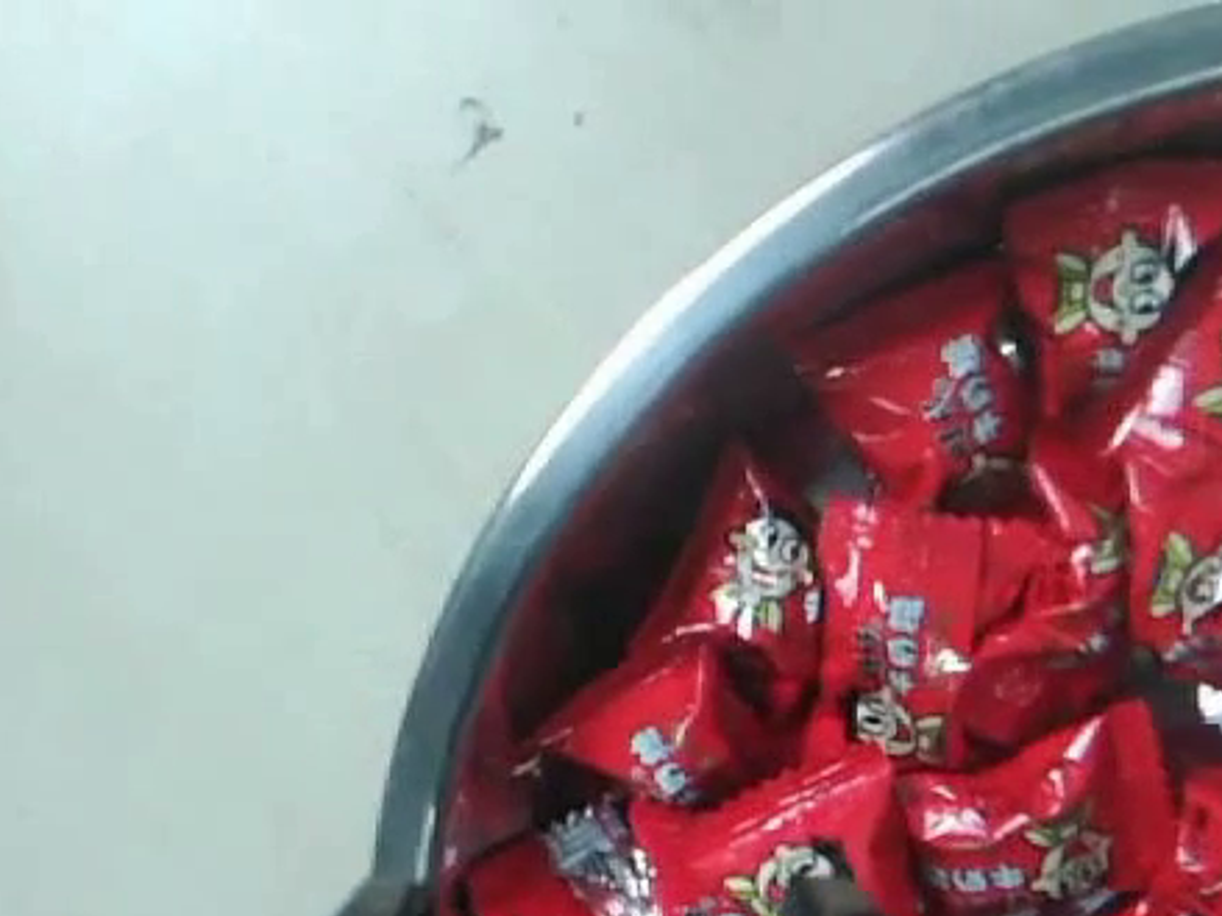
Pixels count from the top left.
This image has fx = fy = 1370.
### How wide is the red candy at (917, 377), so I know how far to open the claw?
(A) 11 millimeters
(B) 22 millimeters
B

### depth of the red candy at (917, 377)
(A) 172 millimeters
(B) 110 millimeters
A

